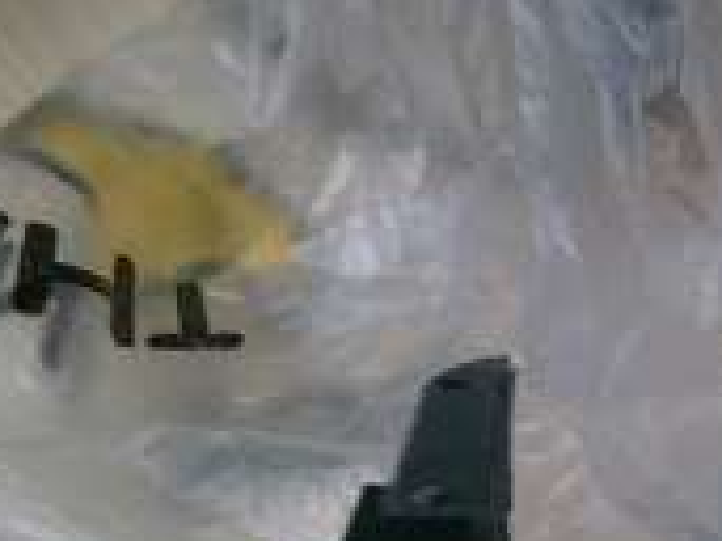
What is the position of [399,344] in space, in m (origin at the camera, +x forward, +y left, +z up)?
(0.225, -0.010, -0.018)

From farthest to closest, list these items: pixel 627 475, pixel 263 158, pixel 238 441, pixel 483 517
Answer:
pixel 263 158 → pixel 238 441 → pixel 627 475 → pixel 483 517

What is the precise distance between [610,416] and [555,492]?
22mm

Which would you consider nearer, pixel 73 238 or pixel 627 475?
pixel 627 475

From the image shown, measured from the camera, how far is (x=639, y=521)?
0.598ft

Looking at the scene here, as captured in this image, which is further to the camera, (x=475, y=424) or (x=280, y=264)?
(x=280, y=264)

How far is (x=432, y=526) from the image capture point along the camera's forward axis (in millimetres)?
71

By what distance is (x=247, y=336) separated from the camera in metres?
0.236

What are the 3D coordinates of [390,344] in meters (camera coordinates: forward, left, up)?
(0.225, -0.008, -0.018)

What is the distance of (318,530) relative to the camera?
0.197m

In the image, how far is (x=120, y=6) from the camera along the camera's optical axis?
1.134 feet

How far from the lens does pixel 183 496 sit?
0.210 metres

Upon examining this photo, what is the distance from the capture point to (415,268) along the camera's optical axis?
237 millimetres

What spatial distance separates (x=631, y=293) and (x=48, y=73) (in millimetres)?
210

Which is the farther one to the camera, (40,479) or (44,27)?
(44,27)

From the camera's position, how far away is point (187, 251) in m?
0.251

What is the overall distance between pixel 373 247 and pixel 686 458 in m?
0.098

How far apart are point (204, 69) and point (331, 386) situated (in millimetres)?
112

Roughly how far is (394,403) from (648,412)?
58mm

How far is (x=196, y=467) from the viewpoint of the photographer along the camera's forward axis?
21.4 centimetres

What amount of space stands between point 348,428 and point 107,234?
0.264 feet

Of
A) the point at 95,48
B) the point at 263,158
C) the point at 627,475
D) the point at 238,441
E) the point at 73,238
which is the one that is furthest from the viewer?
the point at 95,48

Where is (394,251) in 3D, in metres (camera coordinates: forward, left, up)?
(0.242, -0.010, 0.005)
